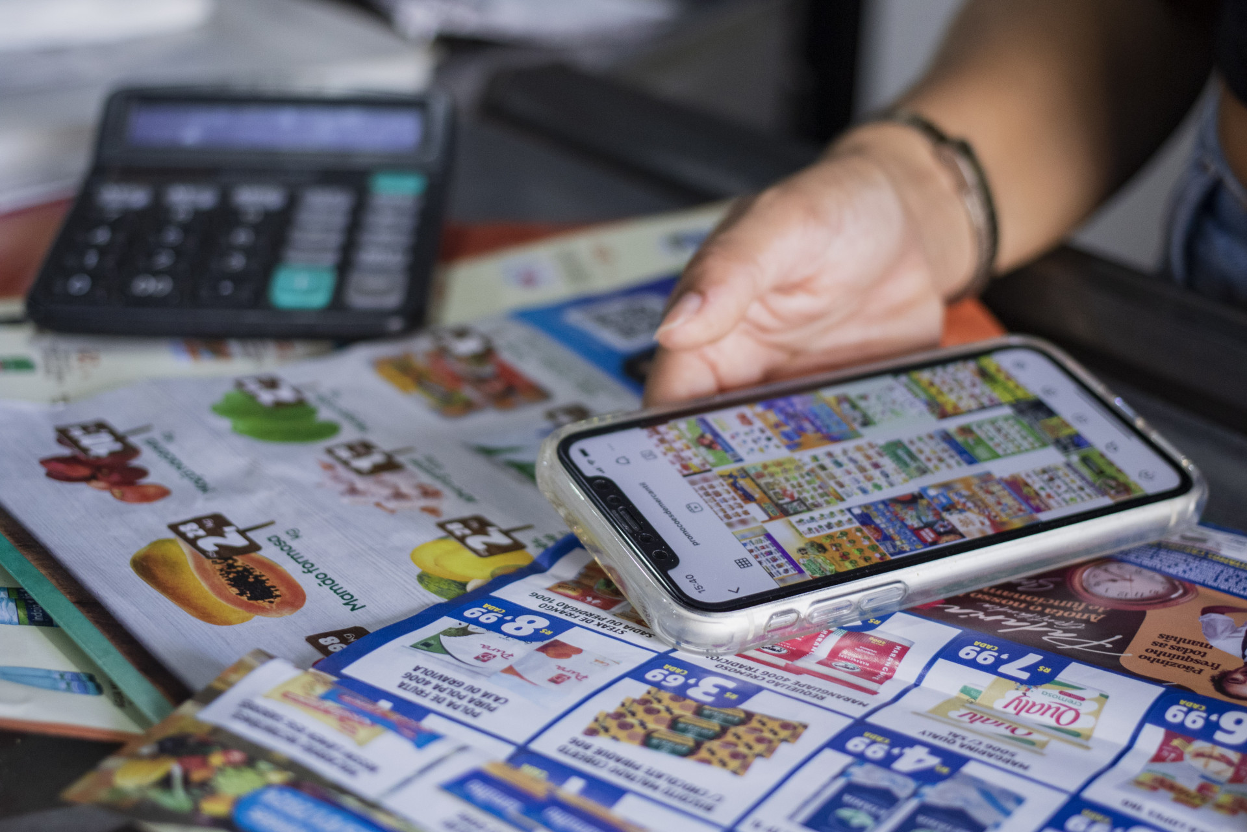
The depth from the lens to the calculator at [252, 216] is 19.3 inches.
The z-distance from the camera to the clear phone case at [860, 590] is 13.7 inches.
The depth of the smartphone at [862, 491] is 14.8 inches.
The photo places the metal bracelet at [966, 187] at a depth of 19.5 inches.
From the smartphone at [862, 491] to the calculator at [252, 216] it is 8.4 inches.
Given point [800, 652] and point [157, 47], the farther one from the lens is point [157, 47].
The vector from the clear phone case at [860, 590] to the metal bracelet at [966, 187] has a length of 7.4 inches.
